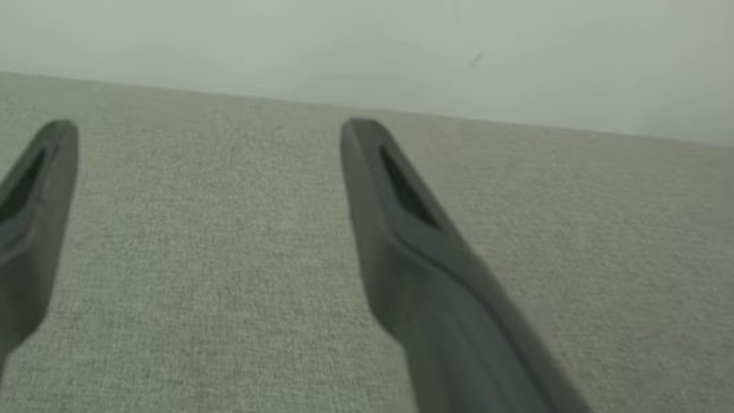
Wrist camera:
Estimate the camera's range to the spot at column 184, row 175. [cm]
about 35.2 cm

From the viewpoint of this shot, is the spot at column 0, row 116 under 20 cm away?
nope

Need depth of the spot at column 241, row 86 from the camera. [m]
about 0.631 m

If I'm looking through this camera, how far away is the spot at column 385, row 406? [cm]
about 26.2 cm

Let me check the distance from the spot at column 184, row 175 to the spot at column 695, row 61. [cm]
about 56.8 cm

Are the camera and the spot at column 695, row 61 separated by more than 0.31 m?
yep

